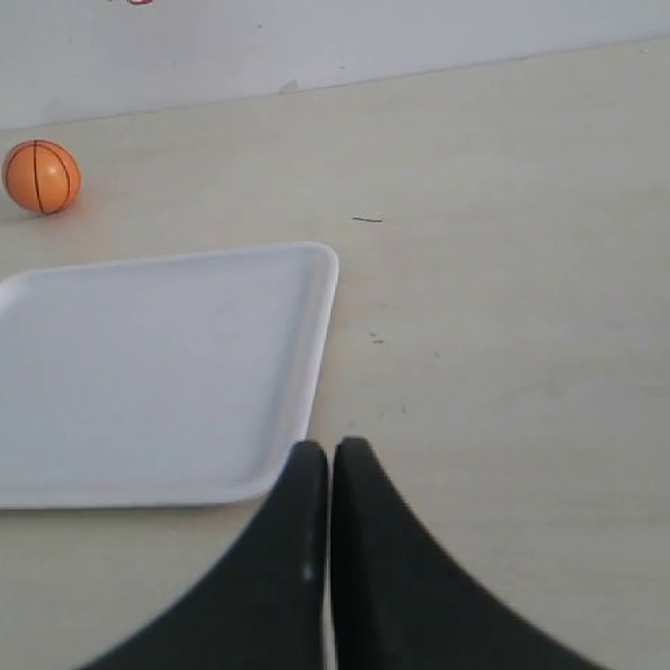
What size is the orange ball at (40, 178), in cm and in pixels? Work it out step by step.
Real size: about 5.7 cm
Endpoints: (30, 210), (52, 143)
Size in the image = sqrt((52 - 30)^2 + (210 - 143)^2) = 71 px
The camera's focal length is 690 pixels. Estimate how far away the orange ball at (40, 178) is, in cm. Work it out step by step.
Distance from the camera = focal length * real size / size in the image = 690 * 5.7 / 71 = 55.4 cm
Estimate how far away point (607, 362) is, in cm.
32.7
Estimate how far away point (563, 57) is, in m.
0.59
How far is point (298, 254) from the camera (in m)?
0.45
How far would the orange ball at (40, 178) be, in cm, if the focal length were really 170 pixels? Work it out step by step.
Distance from the camera = focal length * real size / size in the image = 170 * 5.7 / 71 = 13.6 cm
